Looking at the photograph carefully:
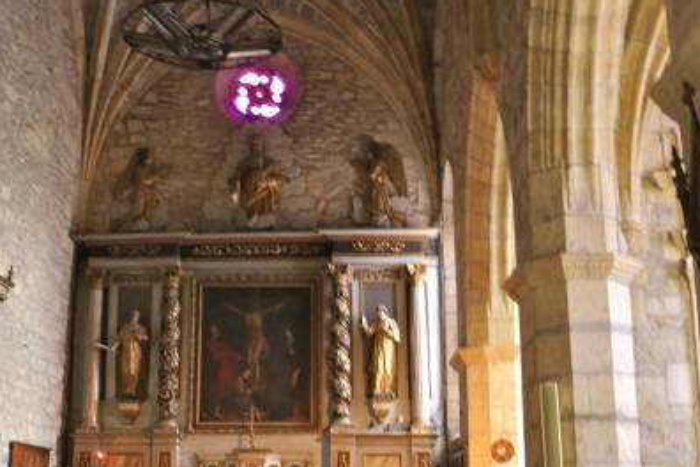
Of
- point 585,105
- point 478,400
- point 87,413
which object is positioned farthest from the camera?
point 87,413

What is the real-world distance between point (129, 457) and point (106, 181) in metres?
4.61

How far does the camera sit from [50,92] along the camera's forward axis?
14889 mm

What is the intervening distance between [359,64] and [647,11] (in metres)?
7.86

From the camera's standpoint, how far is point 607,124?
27.6ft

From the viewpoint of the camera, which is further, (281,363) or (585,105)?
(281,363)

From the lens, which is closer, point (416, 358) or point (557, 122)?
point (557, 122)

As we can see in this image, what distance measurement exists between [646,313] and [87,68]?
10354 millimetres

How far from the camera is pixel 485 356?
12601mm

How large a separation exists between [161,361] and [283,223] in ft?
9.82

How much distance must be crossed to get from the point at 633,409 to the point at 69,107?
35.8 feet

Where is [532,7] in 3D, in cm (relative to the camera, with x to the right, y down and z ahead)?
(146, -181, 845)

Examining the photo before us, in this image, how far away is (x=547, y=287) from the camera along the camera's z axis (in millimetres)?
8164

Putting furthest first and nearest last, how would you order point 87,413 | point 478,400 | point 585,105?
point 87,413 > point 478,400 > point 585,105

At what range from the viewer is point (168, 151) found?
57.7 ft

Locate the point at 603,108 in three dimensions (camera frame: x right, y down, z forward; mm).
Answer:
(2005, -987, 8379)

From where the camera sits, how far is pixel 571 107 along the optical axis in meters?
8.36

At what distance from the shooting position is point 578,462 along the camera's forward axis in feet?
25.3

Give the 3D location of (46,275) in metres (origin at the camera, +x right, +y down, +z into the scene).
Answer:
(-4.42, 0.61, 15.09)

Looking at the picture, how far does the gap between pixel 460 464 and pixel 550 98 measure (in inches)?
302

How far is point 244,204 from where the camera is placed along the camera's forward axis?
17.2 meters

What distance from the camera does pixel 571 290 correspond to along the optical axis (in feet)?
26.3

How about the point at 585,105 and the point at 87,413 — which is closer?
the point at 585,105
